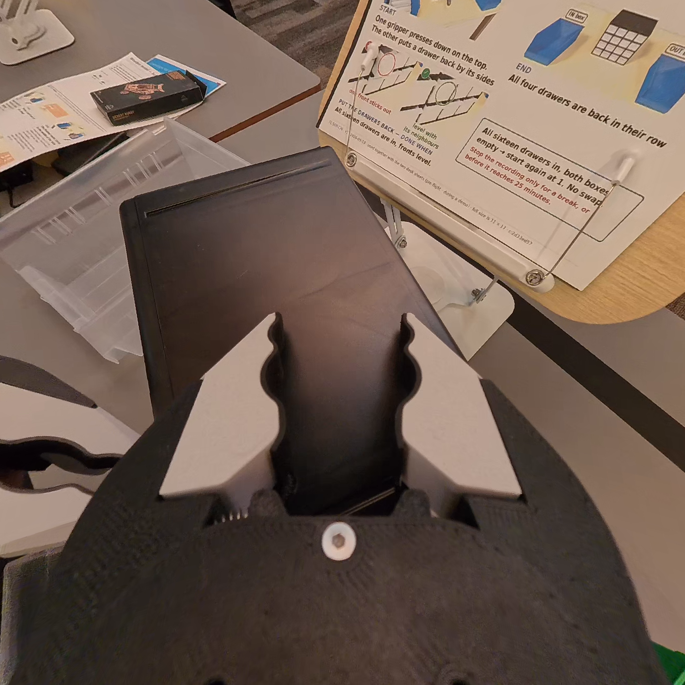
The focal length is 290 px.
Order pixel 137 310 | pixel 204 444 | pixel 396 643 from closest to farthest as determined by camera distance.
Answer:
pixel 396 643 → pixel 204 444 → pixel 137 310

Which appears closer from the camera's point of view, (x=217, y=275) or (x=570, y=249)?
(x=217, y=275)

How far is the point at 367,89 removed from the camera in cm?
26.4

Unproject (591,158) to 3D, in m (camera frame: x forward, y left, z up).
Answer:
(0.200, -0.173, 0.128)

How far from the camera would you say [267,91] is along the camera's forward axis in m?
0.612

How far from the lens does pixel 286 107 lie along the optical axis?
61.2cm

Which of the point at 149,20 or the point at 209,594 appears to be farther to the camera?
the point at 149,20

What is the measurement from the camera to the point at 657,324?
1.285ft

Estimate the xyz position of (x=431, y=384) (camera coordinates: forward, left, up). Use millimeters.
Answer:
(89, -28, -13)

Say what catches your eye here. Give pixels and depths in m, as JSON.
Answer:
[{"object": "cabinet", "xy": [259, 267], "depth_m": 0.176}]

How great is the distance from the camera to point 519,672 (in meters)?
0.037

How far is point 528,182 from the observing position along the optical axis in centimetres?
21.9

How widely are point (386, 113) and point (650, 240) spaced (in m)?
0.227

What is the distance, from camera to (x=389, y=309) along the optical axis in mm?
163

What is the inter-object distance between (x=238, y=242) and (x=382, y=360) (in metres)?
0.119

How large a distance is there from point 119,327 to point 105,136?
0.451 metres

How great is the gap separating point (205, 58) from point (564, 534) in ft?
3.246

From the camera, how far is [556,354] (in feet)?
1.239
